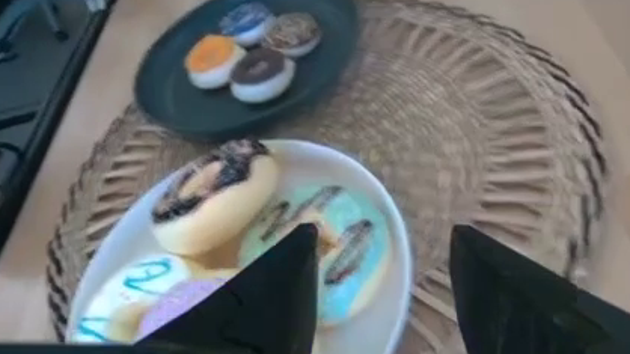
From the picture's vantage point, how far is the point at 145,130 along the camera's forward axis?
0.42 metres

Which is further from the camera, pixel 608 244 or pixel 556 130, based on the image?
pixel 556 130

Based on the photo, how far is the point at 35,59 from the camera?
2609mm

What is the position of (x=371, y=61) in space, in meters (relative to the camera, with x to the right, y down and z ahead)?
(0.045, -0.092, 0.387)

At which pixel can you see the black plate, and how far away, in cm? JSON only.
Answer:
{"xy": [329, 6], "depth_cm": 41.3}

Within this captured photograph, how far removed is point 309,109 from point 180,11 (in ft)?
0.87

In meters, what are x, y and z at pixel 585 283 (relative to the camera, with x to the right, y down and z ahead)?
(0.134, 0.053, 0.237)

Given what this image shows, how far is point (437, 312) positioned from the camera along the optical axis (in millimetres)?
247

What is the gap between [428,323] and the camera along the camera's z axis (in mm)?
245

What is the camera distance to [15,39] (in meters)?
2.85

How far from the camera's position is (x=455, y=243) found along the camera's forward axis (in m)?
0.10

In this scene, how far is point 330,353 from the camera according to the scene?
8.95 inches

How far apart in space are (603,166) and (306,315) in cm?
24.0

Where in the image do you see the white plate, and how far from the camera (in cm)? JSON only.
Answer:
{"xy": [380, 202], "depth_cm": 27.4}

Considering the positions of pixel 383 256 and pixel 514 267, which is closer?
pixel 514 267

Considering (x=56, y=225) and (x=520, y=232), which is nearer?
(x=520, y=232)

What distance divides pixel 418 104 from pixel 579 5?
154mm

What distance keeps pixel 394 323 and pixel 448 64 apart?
0.698ft

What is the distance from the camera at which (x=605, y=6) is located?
35.5cm
